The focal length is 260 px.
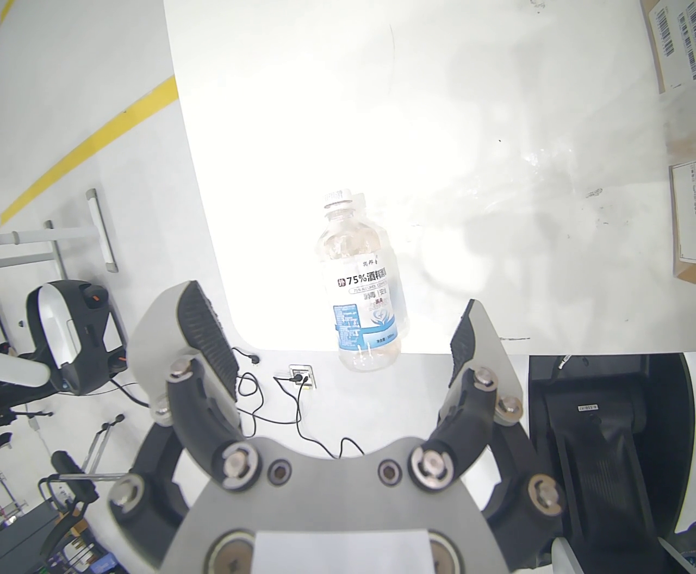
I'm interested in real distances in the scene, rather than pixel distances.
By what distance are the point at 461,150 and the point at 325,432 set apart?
3.975 feet

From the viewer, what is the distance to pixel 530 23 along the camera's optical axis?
189 mm

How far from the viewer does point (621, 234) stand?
0.667 ft

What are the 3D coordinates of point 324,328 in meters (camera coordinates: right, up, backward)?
(-0.018, -0.049, -0.334)

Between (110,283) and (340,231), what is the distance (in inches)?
76.81

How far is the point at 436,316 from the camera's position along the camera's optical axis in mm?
280

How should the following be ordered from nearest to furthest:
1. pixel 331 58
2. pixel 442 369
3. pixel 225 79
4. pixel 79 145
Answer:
pixel 331 58, pixel 225 79, pixel 442 369, pixel 79 145

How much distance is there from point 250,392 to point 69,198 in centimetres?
169.0

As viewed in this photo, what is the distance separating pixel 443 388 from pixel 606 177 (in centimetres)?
86.0

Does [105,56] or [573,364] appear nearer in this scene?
[573,364]

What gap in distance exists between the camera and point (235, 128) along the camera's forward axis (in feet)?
1.019

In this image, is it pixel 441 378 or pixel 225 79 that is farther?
pixel 441 378

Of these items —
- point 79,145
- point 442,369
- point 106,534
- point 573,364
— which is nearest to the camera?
point 573,364

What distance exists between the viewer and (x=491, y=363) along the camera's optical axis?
3.69 inches

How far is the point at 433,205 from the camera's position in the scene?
0.253m

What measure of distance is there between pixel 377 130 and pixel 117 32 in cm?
173.4

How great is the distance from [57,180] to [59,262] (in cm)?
57.3

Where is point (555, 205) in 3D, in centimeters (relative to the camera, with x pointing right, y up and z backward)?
(18.9, 7.4, -21.7)

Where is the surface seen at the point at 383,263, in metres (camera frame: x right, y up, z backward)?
(0.043, 0.026, -0.251)

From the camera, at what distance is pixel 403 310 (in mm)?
292

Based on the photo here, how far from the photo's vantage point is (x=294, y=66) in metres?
0.267

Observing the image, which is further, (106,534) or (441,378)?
(106,534)

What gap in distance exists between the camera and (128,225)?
1.379 meters
